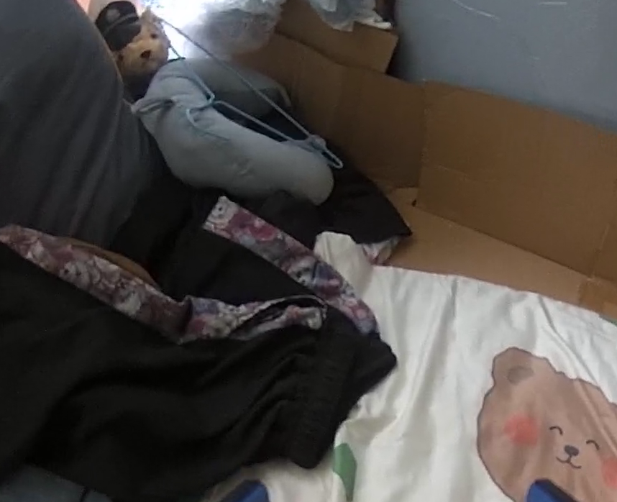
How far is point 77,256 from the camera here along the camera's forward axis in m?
0.515

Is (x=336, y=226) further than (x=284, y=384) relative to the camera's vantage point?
Yes

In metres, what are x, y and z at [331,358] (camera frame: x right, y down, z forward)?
(0.023, 0.108, 0.529)

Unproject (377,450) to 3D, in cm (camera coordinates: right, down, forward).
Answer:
(6.6, 19.4, 49.1)

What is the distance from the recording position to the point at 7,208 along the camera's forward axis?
54.3 cm

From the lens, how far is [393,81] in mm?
747

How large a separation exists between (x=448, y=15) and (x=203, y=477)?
0.648 meters

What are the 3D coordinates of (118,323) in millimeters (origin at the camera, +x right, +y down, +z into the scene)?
(-190, 64, 502)

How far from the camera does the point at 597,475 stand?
442mm

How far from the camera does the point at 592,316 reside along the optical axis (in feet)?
2.016

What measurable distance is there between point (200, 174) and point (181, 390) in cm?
26.9

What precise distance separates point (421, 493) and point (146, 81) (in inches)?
24.70

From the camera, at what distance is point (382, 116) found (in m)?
0.797

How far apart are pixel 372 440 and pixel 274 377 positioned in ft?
0.379

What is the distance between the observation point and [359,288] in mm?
661

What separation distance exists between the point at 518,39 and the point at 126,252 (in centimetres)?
56.4

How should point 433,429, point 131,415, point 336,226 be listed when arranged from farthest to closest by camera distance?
point 336,226
point 433,429
point 131,415

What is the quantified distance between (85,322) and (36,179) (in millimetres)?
211

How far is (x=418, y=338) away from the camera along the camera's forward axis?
595mm

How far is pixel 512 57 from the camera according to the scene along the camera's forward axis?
0.651m

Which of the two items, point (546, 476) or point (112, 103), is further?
point (112, 103)

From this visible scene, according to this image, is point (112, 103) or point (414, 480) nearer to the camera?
point (414, 480)

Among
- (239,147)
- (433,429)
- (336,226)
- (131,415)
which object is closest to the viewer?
(131,415)
